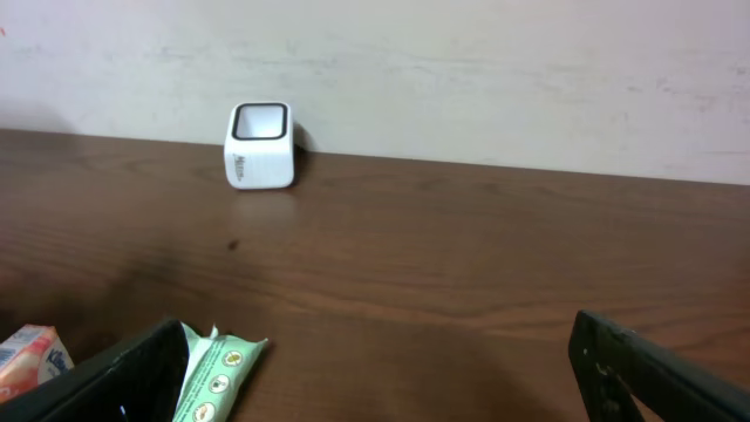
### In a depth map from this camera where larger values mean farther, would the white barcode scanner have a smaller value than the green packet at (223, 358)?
no

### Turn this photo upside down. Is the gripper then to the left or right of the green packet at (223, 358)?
left

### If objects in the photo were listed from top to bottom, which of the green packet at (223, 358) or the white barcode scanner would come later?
the green packet

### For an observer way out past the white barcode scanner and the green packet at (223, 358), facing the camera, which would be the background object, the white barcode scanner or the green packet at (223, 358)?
the green packet

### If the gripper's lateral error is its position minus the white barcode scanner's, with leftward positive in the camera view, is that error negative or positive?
negative

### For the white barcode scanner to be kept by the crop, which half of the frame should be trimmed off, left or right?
right

